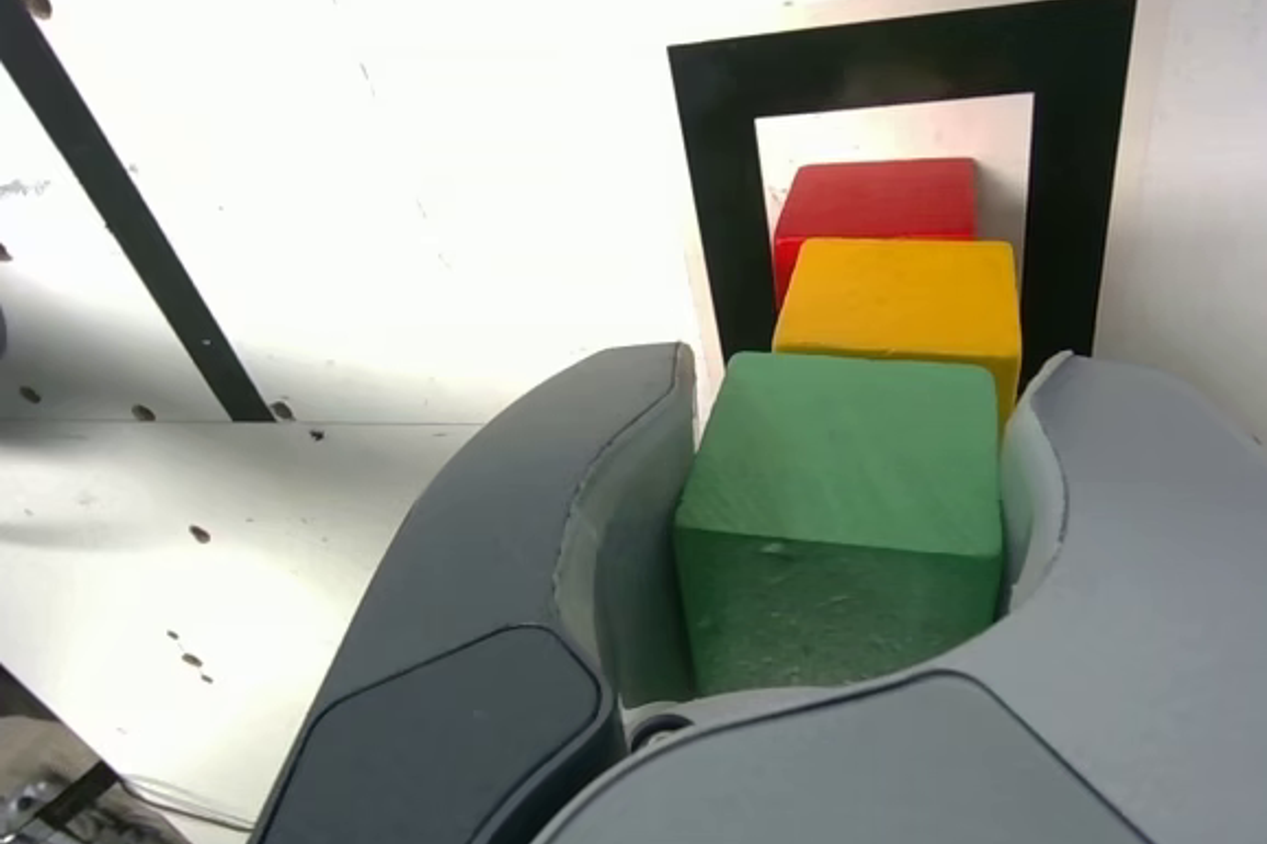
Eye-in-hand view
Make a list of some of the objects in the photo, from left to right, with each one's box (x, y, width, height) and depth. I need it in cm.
1. red block: [772, 158, 206, 149], 18.3 cm
2. yellow block: [774, 239, 247, 182], 15.0 cm

